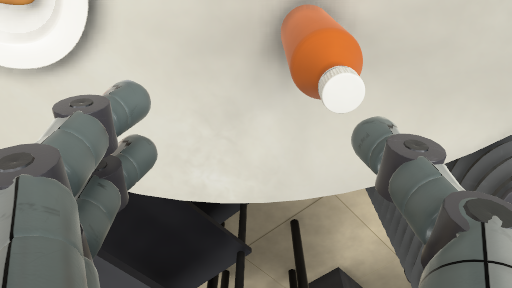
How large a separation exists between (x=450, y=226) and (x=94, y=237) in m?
0.092

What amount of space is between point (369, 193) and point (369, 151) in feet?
3.177

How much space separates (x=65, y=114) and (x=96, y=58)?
0.405 metres

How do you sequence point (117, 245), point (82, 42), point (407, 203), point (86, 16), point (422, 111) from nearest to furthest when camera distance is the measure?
point (407, 203), point (86, 16), point (82, 42), point (422, 111), point (117, 245)

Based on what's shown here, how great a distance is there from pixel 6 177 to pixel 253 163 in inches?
18.54

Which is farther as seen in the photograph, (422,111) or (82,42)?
(422,111)

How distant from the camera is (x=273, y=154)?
526 millimetres

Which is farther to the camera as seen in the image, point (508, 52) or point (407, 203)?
point (508, 52)

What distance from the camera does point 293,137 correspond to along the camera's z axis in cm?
51.0

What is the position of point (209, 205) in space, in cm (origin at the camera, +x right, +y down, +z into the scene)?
(-18.7, 24.7, 132.4)

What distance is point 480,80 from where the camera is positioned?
463 millimetres

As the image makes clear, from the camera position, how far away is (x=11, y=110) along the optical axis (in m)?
0.489

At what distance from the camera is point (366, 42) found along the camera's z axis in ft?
1.433

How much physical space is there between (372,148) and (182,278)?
46.32 inches

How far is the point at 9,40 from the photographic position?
42.5 cm

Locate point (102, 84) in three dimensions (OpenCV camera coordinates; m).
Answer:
(-0.218, -0.084, 0.468)

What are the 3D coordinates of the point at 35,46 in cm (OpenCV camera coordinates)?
(-28.5, -12.6, 42.6)

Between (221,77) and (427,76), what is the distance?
0.288 metres

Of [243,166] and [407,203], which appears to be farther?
[243,166]

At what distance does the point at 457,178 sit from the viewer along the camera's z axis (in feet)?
1.910

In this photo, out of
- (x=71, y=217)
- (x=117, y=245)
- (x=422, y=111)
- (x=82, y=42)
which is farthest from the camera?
(x=117, y=245)

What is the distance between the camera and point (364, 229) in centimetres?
163.0

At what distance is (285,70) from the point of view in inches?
17.97
